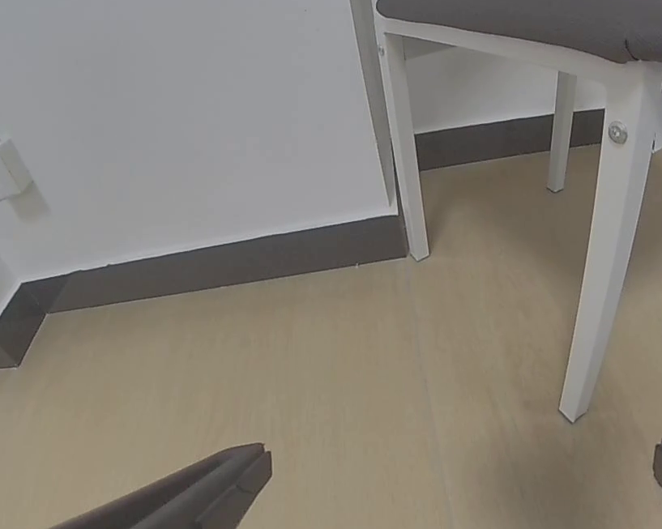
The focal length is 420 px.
So how far is the spot at <128, 166> from the spot at <511, 109>?
[a] 498 mm
[b] 747 mm
=> [b] 747 mm
What's the camera depth reading for the spot at <158, 119>?
[a] 1307 mm
[b] 598 mm
=> [b] 598 mm
How far into the scene is the spot at <403, 411>, counting from the camera?
[a] 511 mm
[b] 362 mm
=> [a] 511 mm
Which is more close to camera, the spot at <128, 166> or the spot at <511, 109>?
[a] the spot at <128, 166>
[b] the spot at <511, 109>
=> [a] the spot at <128, 166>
Which of the spot at <584, 10> and the spot at <386, 300> is the camera farther from?
[a] the spot at <584, 10>
[b] the spot at <386, 300>
=> [b] the spot at <386, 300>
How much distance separates the camera from the spot at <136, 317>?
[a] 799 mm
[b] 2723 mm
[c] 1475 mm
[d] 433 mm
=> [a] 799 mm
